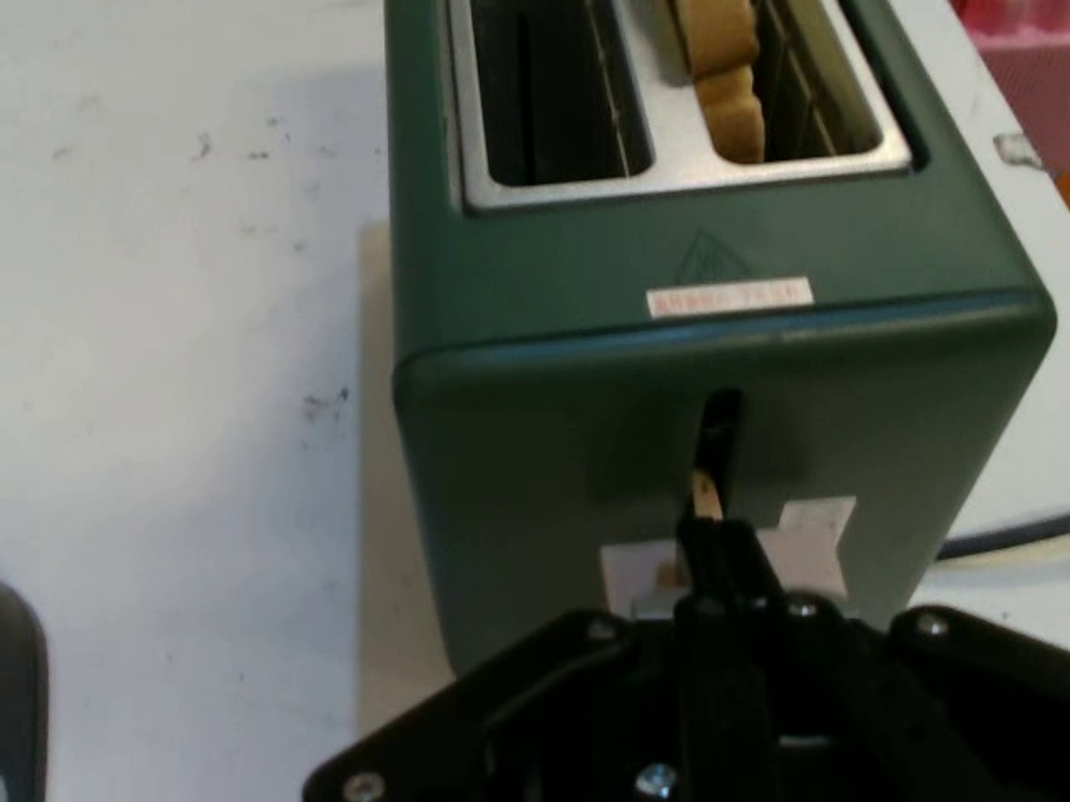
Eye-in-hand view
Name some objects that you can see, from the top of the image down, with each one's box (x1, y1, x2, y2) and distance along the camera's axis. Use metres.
- green toaster: [386, 0, 1055, 672]; 0.190 m
- black cable: [936, 515, 1070, 561]; 0.333 m

